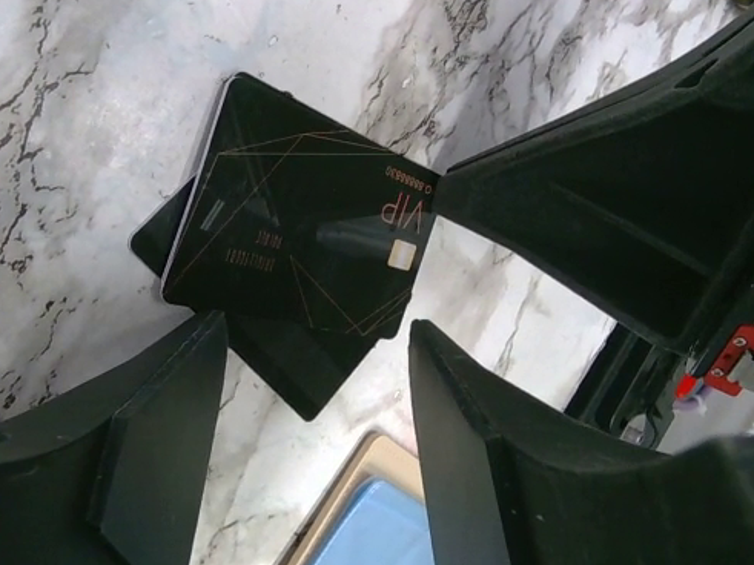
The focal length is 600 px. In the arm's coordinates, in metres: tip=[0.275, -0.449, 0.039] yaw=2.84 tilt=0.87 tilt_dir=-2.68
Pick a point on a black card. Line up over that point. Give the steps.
Black card: at (307, 223)
Going straight down, the gripper lands at: (272, 312)
Gap right in the picture ~ 0.012 m
Gap up in the picture ~ 0.023 m
Picture right, in the arm's axes = (cos(yaw), sin(yaw)) = (cos(2.84), sin(2.84)) = (-0.955, 0.297)
Picture up, in the arm's axes = (-sin(yaw), cos(yaw)) = (-0.297, -0.955)
Move = gap right * picture right + gap up * picture up = 0.012 * (-0.955, 0.297) + 0.023 * (-0.297, -0.955) = (-0.018, -0.018) m
New position = tip + move = (0.275, -0.449) + (-0.018, -0.018) = (0.257, -0.467) m
Distance to move = sqrt((-0.018)**2 + (-0.018)**2) = 0.025 m
Lined up before moving (within 0.02 m)? 0.025 >= 0.02, so no
